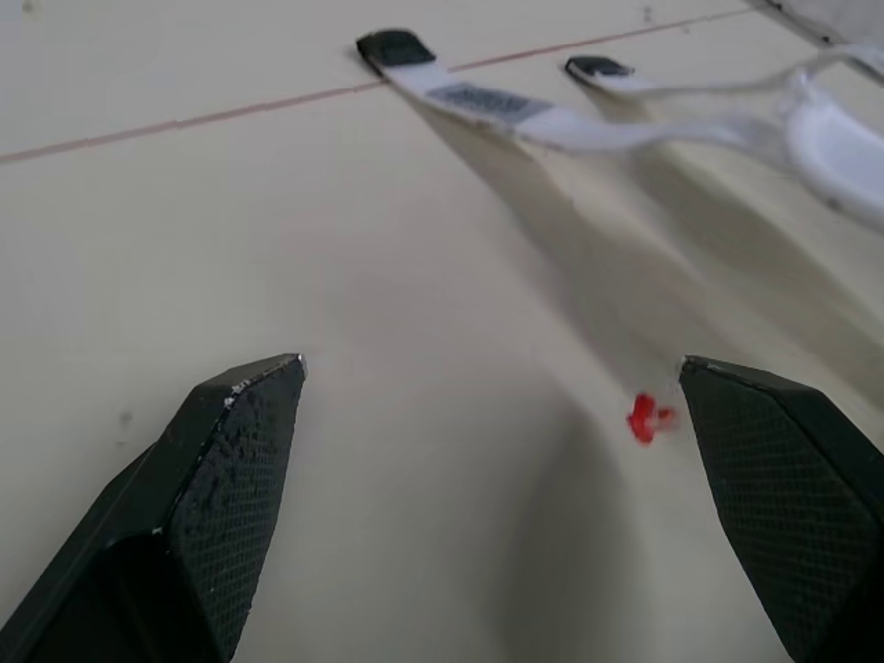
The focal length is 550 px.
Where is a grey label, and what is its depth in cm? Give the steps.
Position in the image: (507, 107)
Edges: (437, 88), (533, 114)
Apparent size = √((533 − 437)² + (114 − 88)²) = 99 px
Real size ≈ 3.5 cm
Depth = focal length × real size ÷ apparent size = 550 × 3.5 ÷ 99 = 19.4 cm
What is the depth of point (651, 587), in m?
0.095
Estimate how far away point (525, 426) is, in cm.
11.1
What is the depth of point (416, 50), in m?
0.199
